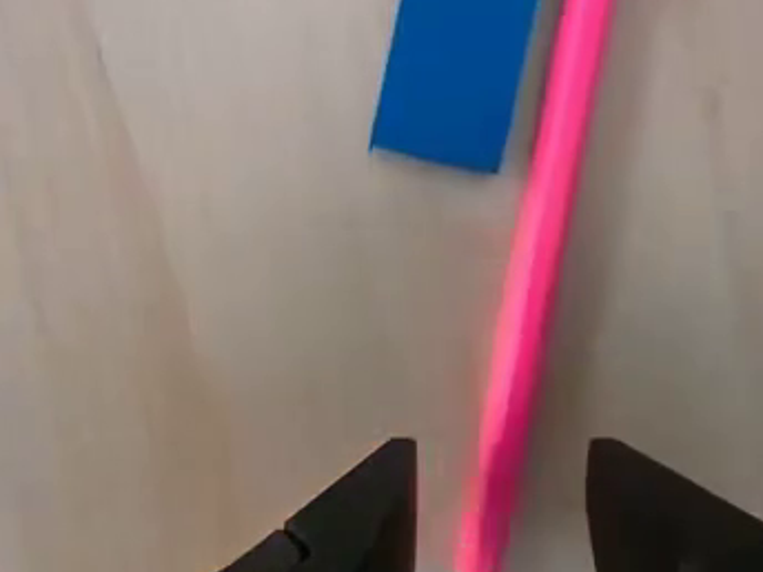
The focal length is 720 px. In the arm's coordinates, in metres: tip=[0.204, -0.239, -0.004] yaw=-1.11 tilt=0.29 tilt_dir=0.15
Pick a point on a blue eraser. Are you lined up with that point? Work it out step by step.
Blue eraser: pixel (460, 45)
Going straight down, the gripper lands at: (502, 457)
Gap right in the picture ≈ -0.007 m
Gap up in the picture ≈ 0.068 m
Picture right, in the arm's axes = (cos(yaw), sin(yaw)) = (cos(-1.11), sin(-1.11)) = (0.445, -0.896)
Picture up, in the arm's axes = (-sin(yaw), cos(yaw)) = (0.896, 0.445)
Move = gap right × picture right + gap up × picture up = -0.007 × (0.445, -0.896) + 0.068 × (0.896, 0.445) = (0.058, 0.037) m
Target = tip + move = (0.204, -0.239) + (0.058, 0.037) = (0.262, -0.202) m
Distance to move = √(0.058² + 0.037²) = 0.069 m
Lined up (within 0.02 m)? 0.069 ≥ 0.02, so no
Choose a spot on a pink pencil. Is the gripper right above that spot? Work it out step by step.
Pink pencil: pixel (526, 278)
Going straight down, the gripper lands at: (502, 457)
Gap right in the picture ≈ 0.003 m
Gap up in the picture ≈ 0.030 m
Picture right, in the arm's axes = (cos(yaw), sin(yaw)) = (cos(-1.11), sin(-1.11)) = (0.445, -0.896)
Picture up, in the arm's axes = (-sin(yaw), cos(yaw)) = (0.896, 0.445)
Move = gap right × picture right + gap up × picture up = 0.003 × (0.445, -0.896) + 0.030 × (0.896, 0.445) = (0.028, 0.011) m
Target = tip + move = (0.204, -0.239) + (0.028, 0.011) = (0.232, -0.228) m
Distance to move = √(0.028² + 0.011²) = 0.030 m
Lined up (within 0.02 m)? 0.030 ≥ 0.02, so no
